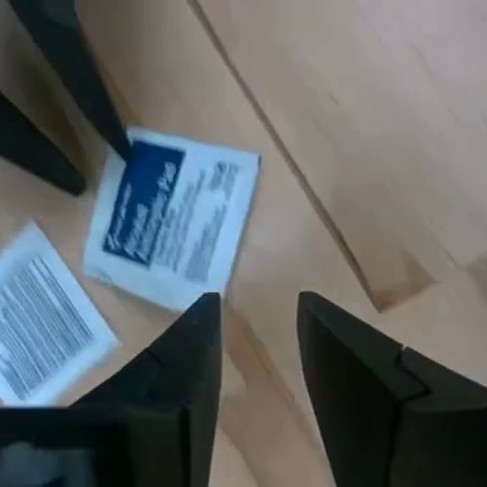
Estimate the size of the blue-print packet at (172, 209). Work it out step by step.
Physical size ≈ 5.0 cm
Edge pixels: (150, 300), (189, 141)
Apparent size = √((189 − 150)² + (300 − 141)²) = 164 px
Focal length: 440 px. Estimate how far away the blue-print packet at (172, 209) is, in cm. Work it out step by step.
Distance = focal length × physical size ÷ apparent size = 440 × 5.0 ÷ 164 = 13.4 cm
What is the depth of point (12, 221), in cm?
15.1
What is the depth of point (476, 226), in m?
0.11
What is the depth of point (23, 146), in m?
0.12
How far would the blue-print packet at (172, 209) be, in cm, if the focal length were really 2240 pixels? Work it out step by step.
Distance = focal length × physical size ÷ apparent size = 2240 × 5.0 ÷ 164 = 68.3 cm
